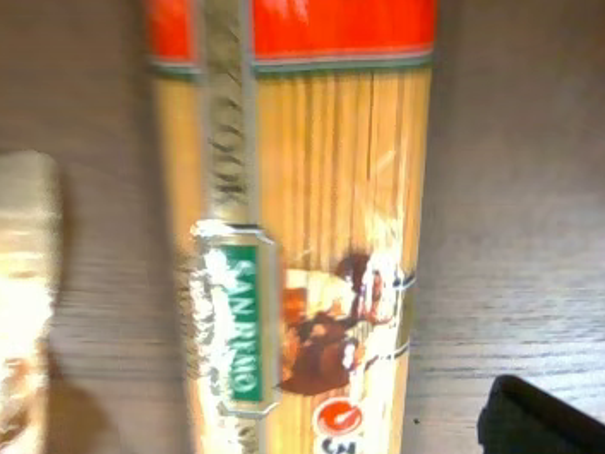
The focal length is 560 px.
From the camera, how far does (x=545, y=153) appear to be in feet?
0.712

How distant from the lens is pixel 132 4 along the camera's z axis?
0.186m

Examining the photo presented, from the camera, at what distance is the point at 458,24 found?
0.197 metres

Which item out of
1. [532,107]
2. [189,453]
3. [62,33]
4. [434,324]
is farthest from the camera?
[189,453]

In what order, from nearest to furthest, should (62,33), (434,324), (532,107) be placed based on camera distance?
(62,33) → (532,107) → (434,324)

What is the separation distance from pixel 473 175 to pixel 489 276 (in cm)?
4.4

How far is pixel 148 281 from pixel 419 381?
4.98 inches

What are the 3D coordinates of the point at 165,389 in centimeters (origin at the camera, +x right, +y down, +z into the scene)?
(-6.3, 7.5, 25.1)

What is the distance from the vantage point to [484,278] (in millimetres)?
236

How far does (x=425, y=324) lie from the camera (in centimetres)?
24.4

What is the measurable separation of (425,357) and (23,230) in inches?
6.89

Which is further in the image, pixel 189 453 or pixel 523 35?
pixel 189 453

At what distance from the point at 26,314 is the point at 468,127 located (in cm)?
18.5

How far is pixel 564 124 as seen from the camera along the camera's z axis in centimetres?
21.3

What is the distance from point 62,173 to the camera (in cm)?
20.9

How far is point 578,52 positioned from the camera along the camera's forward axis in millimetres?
203

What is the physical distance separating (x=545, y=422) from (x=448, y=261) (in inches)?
5.84

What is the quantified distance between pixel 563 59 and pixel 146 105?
0.486 ft

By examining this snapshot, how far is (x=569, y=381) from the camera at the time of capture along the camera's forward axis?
0.849 ft

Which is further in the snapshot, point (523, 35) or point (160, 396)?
point (160, 396)

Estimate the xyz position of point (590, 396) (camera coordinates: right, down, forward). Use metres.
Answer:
(0.125, 0.074, 0.263)

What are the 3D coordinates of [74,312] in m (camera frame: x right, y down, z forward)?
(-0.100, 0.038, 0.234)
